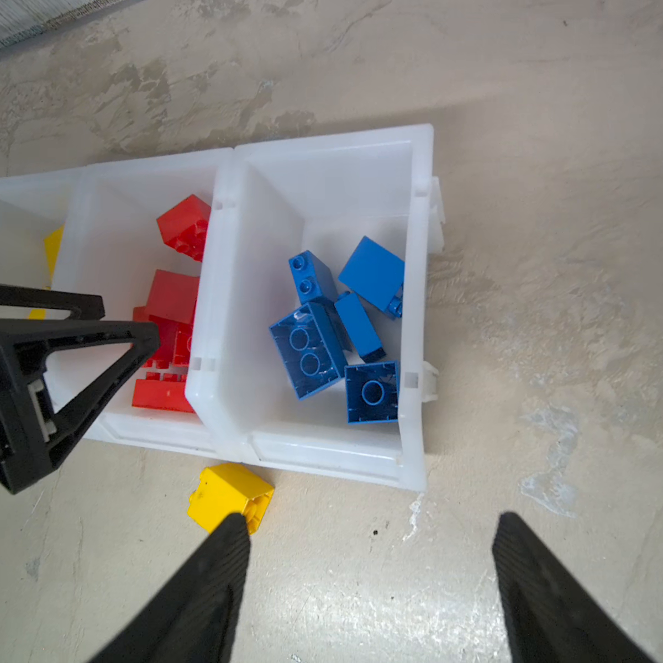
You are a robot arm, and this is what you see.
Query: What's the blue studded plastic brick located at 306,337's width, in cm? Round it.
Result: 4
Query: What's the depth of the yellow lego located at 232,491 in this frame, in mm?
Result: 242
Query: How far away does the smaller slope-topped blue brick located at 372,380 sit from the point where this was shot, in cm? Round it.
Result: 22
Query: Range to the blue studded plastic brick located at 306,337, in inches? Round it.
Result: 9
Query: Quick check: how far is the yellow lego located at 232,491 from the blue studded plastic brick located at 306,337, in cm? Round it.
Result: 11
